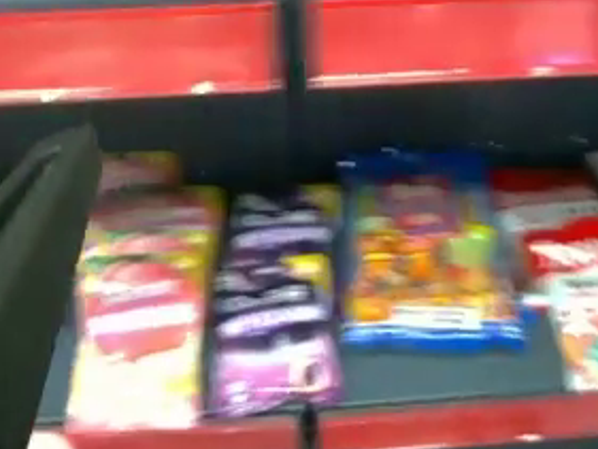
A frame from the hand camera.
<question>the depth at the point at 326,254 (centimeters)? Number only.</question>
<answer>70.4</answer>
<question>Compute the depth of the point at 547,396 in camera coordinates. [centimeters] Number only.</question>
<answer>61.7</answer>
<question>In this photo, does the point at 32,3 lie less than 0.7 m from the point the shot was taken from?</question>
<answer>yes</answer>
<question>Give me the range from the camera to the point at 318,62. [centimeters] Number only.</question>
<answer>31.1</answer>
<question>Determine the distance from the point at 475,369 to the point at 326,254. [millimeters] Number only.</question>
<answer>183</answer>
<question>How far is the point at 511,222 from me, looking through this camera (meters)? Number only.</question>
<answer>0.714</answer>
